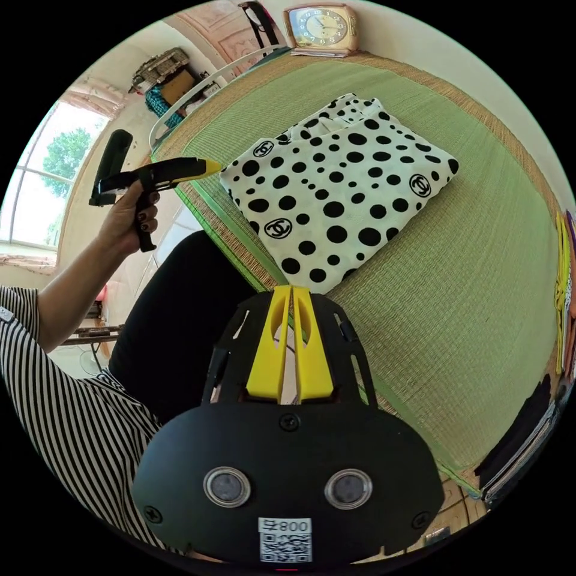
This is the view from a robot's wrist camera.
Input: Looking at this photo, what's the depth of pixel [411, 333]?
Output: It's 0.178m away.
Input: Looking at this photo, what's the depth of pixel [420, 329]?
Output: It's 0.175m away.
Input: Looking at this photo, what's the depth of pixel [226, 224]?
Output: It's 0.257m away.
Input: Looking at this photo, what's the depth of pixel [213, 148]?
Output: It's 0.297m away.
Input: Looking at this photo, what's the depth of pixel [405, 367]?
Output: It's 0.176m away.
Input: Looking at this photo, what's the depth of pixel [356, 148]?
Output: It's 0.189m away.
